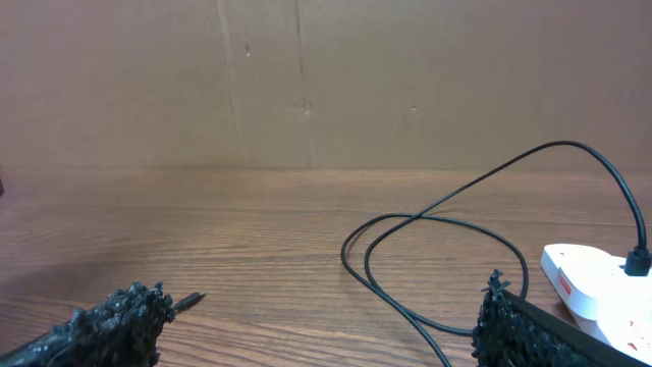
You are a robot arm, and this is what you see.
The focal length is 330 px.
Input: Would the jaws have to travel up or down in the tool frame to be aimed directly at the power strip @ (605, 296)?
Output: down
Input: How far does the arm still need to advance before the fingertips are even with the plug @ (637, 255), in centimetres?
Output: 13.8
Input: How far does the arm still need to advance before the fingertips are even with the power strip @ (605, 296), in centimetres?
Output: 12.5
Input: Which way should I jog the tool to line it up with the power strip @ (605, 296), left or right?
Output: right
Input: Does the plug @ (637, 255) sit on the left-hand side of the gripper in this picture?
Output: No
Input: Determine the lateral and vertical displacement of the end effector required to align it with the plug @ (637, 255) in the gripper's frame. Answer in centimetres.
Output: 24.3 right and 8.6 down
